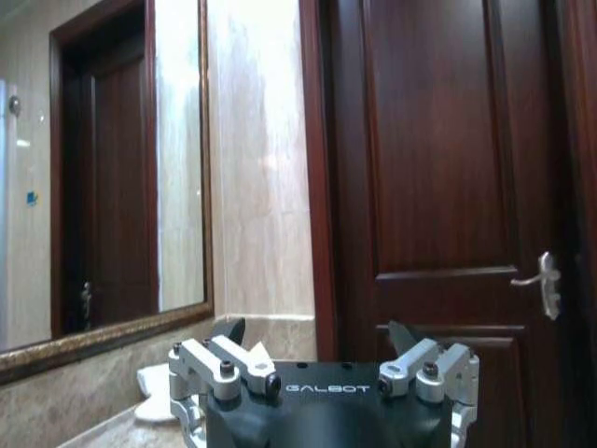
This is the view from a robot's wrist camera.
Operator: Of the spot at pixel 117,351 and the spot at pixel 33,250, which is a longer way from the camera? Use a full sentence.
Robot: Looking at the spot at pixel 117,351 and the spot at pixel 33,250, the one further back is the spot at pixel 33,250.
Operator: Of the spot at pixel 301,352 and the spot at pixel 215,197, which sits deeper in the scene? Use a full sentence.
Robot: For the spot at pixel 301,352 versus the spot at pixel 215,197, the deeper object is the spot at pixel 215,197.
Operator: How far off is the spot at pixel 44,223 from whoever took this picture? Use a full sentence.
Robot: The photo places the spot at pixel 44,223 at a depth of 5.5 ft.
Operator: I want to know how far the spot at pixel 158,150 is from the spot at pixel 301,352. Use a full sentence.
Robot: Measured in 3D, the distance from the spot at pixel 158,150 to the spot at pixel 301,352 is 3.0 ft.
